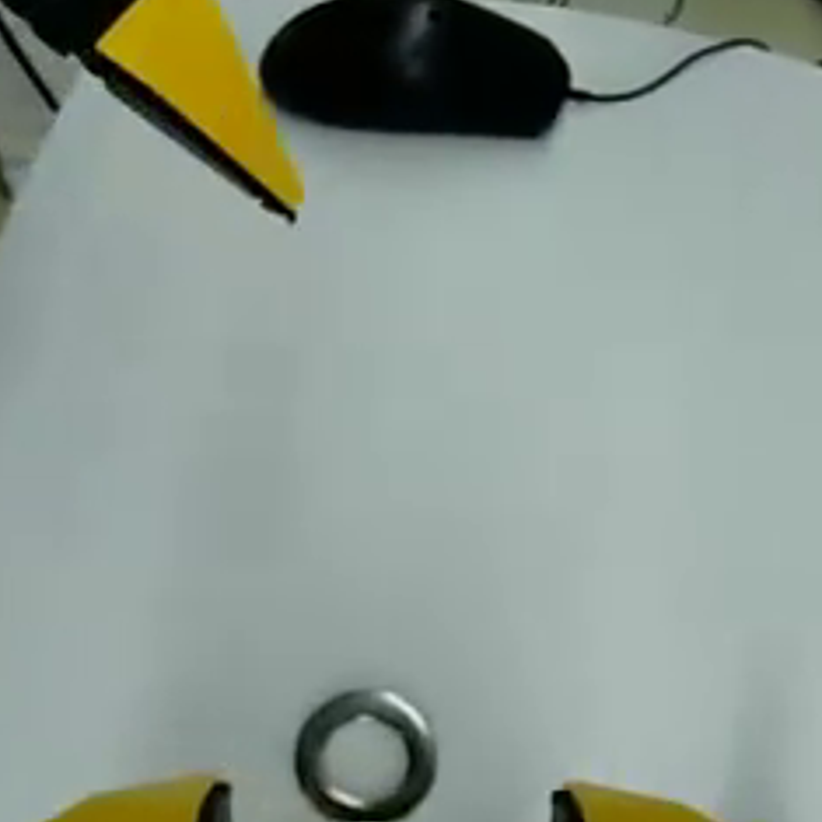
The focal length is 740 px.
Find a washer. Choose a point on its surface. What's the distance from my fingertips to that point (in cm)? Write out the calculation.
Where the fingertips would meet: pixel (382, 809), depth ~ 12.5 cm
Washer: pixel (344, 806), depth ~ 17.3 cm
Forward = object depth - fingertip depth = 17.3 - 12.5 = 4.8 cm
Right of the fingertips ~ -0.8 cm
Down from the fingertips ~ 2.3 cm
Straight-line distance = sqrt(forward**2 + right**2 + down**2) = sqrt(4.8**2 + (-0.8)**2 + 2.3**2) = 5.4 cm
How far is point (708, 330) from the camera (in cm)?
21.2
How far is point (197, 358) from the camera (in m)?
0.218
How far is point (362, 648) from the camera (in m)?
0.187
